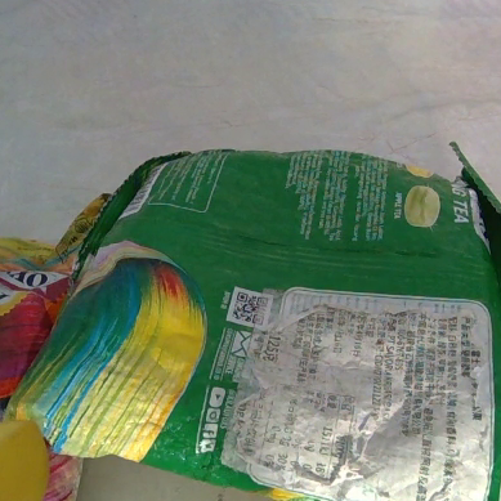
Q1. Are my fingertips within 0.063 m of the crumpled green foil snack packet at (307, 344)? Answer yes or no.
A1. Yes

